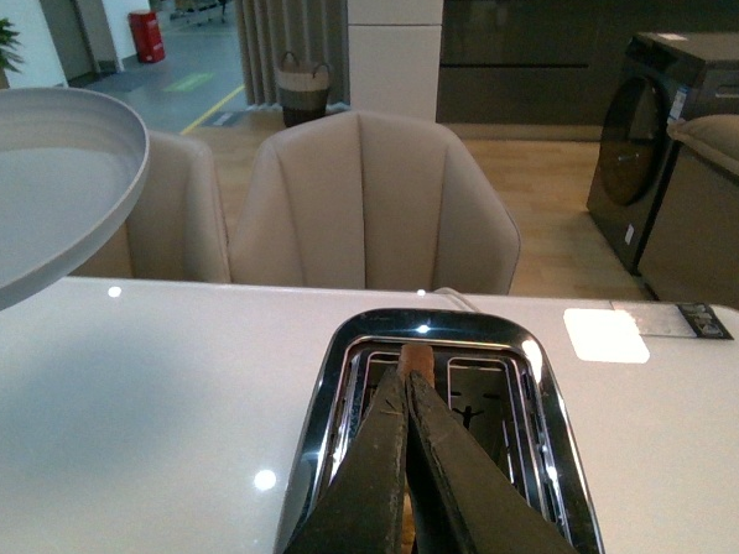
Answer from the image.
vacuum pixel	Not in view
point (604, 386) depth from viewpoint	0.571 metres
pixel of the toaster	(337, 381)
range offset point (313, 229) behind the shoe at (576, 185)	Shoe not visible
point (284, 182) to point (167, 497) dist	0.524 metres
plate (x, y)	(40, 183)
